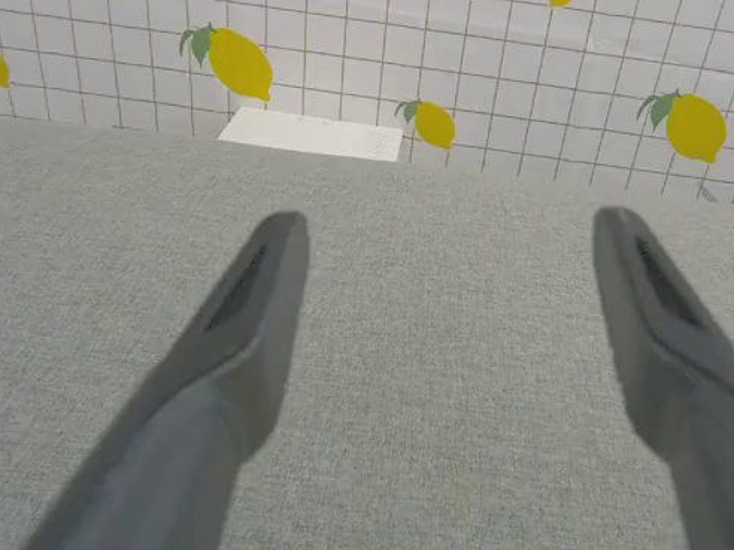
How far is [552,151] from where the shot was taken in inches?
37.34

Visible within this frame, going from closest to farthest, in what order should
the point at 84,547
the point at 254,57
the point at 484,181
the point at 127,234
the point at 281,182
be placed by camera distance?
the point at 84,547 → the point at 127,234 → the point at 281,182 → the point at 484,181 → the point at 254,57

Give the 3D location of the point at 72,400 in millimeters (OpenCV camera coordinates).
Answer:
(-101, 42, 266)

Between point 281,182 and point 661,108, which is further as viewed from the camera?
point 661,108

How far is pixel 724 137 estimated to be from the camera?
0.905m

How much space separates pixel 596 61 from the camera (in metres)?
0.866

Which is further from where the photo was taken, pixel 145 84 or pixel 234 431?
pixel 145 84

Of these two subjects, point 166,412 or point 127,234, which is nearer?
point 166,412

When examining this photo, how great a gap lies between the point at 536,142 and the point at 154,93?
1.691 feet

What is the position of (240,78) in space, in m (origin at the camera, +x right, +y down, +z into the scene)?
(-0.165, -0.260, 0.943)

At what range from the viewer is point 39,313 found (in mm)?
300

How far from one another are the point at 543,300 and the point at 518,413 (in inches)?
2.81

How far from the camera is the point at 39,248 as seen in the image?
1.109 feet

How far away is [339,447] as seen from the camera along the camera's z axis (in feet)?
0.832

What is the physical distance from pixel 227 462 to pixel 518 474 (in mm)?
185

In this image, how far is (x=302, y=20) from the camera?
0.884 meters

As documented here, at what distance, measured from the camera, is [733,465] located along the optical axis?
0.067 metres

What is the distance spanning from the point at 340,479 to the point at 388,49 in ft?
2.421

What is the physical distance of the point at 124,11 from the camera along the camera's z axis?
90.6 cm

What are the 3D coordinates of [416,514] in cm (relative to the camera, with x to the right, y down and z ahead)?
(1.6, 7.3, 23.5)

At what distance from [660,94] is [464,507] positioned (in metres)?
0.789

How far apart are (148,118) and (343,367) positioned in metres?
0.803

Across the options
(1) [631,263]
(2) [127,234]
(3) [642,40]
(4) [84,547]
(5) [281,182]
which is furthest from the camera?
(3) [642,40]
